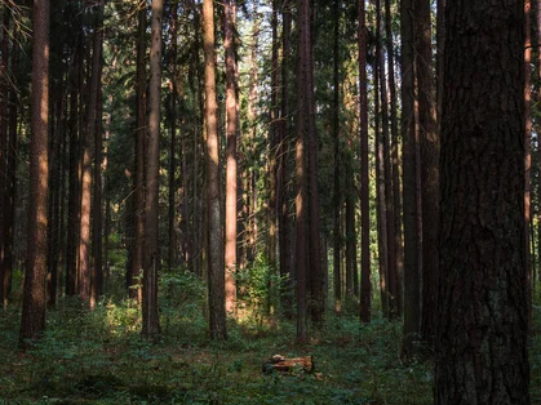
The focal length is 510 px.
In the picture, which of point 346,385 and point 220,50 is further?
point 220,50

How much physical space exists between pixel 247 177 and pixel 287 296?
19.5 metres

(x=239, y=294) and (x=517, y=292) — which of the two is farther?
(x=239, y=294)

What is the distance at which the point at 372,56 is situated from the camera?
2334cm

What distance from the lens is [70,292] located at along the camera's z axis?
1070 inches

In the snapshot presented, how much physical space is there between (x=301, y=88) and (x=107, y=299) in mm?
13607

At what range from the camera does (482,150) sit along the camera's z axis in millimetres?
4345

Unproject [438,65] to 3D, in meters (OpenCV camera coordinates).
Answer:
(4.01, -3.29, 12.75)

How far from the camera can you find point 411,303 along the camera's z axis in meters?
11.4

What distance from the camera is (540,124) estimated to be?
22.5 m

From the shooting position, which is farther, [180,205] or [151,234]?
[180,205]

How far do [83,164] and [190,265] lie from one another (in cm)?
2371

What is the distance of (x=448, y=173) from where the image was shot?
449 centimetres

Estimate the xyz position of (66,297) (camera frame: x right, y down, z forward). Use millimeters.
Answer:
(-10726, 4989, 26163)

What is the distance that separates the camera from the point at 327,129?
1080 inches

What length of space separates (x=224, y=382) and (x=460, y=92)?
702cm

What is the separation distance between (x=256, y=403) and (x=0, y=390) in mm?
4190

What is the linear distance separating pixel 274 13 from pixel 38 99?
1320cm

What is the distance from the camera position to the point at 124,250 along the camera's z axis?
45894 mm

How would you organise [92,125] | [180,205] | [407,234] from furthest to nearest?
[180,205] > [92,125] > [407,234]

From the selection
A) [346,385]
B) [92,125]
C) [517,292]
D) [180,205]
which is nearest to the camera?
[517,292]

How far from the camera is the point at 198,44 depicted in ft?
67.5

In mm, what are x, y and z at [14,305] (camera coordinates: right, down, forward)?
(-11788, 4732, 22770)
